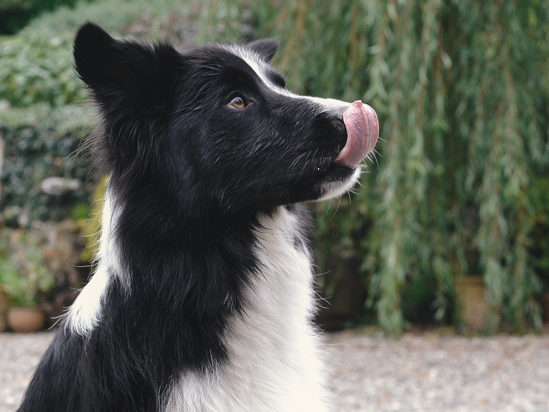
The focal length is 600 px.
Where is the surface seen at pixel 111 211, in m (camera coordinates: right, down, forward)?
(-0.54, 0.02, 1.99)

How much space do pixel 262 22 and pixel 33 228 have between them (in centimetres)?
389

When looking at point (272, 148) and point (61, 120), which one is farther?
point (61, 120)

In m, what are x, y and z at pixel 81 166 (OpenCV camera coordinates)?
(-2.51, -0.51, 7.81)

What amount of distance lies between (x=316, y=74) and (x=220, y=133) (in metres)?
3.94

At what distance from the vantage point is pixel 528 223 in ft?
17.0

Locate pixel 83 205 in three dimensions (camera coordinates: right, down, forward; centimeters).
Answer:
(-237, -1, 749)

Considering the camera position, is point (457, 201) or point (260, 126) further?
point (457, 201)

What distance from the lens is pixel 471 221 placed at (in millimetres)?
7037

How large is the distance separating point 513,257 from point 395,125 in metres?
1.94

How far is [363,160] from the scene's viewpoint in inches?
80.7

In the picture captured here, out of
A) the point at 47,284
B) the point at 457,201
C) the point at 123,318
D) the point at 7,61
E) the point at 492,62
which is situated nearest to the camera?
the point at 123,318

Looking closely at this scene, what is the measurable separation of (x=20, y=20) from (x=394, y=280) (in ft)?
45.8

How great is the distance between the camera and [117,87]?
6.11 ft

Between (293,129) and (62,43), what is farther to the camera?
(62,43)

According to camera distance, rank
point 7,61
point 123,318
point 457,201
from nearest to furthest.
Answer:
point 123,318 < point 457,201 < point 7,61

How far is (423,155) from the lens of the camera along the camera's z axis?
4.97 metres

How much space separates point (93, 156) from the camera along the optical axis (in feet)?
6.94

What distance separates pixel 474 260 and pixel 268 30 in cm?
336

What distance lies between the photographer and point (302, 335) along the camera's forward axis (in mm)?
2105

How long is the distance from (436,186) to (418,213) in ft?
1.03

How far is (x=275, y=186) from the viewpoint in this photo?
1906 millimetres

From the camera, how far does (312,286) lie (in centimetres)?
229
